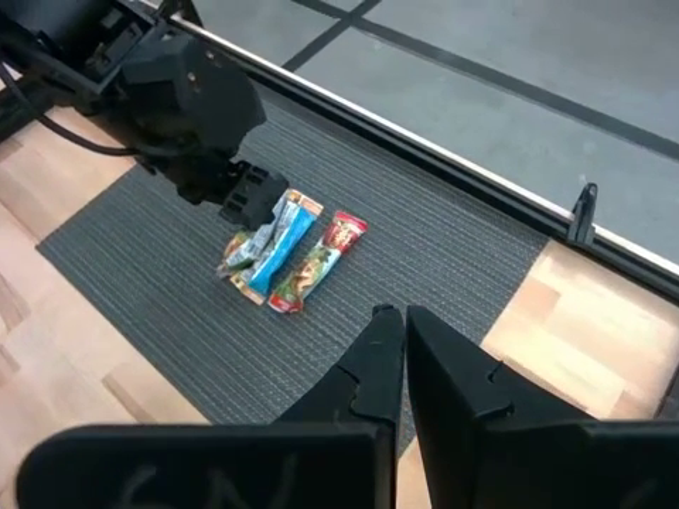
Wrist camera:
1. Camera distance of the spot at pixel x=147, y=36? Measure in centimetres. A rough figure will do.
32cm
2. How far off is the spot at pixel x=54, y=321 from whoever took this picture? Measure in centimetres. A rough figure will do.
52cm
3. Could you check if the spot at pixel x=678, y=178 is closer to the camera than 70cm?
No
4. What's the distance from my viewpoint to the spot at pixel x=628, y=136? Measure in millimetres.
1585mm
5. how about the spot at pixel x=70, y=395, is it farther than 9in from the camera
Yes
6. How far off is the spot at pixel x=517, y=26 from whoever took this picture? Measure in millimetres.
1978mm
